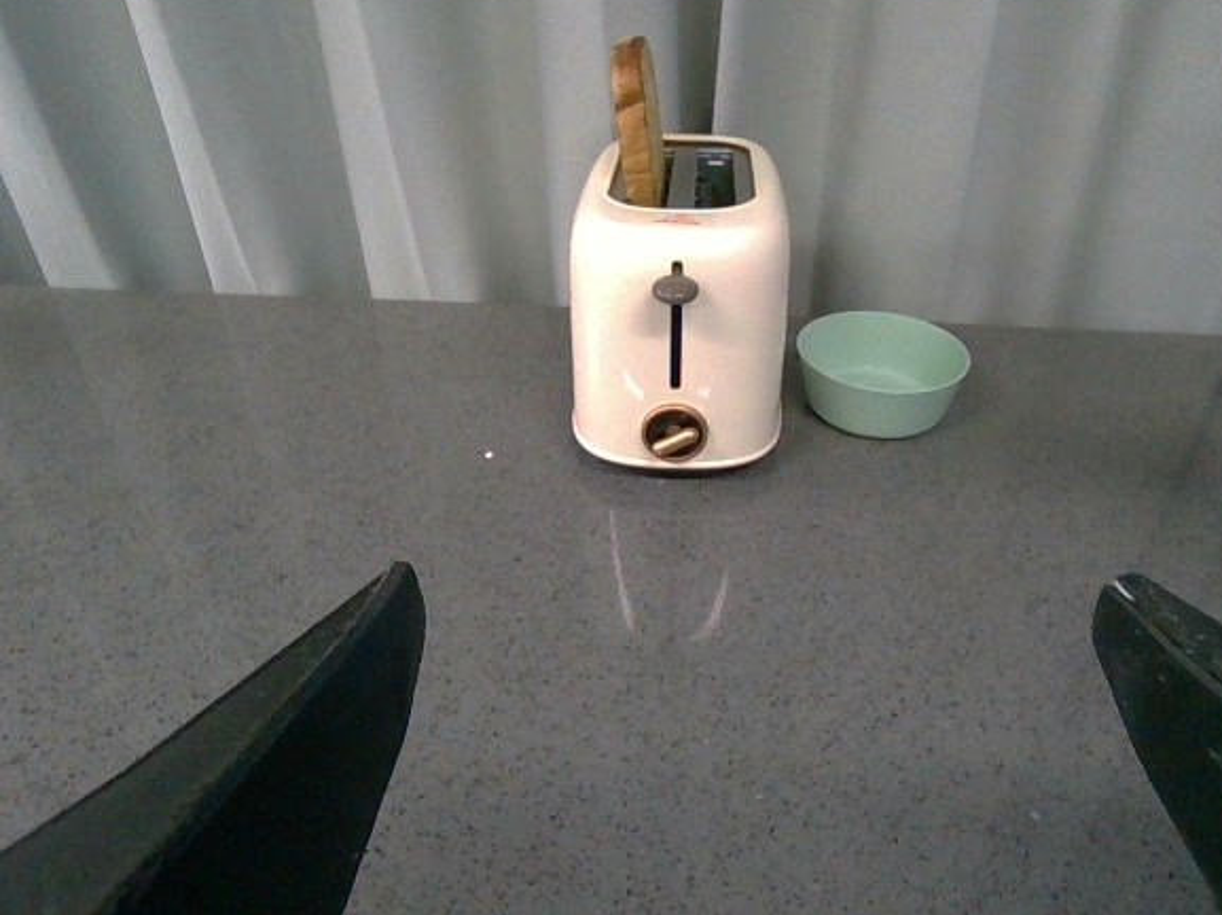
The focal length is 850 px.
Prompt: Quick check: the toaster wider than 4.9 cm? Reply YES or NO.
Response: YES

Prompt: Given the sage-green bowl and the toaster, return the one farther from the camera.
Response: The sage-green bowl

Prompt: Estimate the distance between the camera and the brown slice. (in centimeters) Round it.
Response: 48 cm

